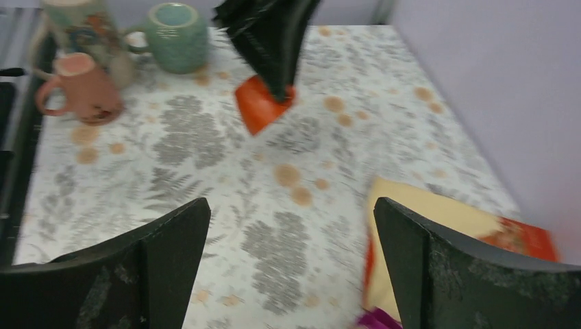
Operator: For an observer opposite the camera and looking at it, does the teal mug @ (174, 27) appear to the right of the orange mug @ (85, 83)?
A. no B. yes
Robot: A.
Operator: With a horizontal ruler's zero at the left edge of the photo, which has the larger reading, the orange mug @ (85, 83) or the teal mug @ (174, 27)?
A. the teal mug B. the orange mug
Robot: A.
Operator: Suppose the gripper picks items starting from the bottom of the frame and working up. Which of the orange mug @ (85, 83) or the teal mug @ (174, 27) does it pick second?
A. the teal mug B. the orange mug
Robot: A.
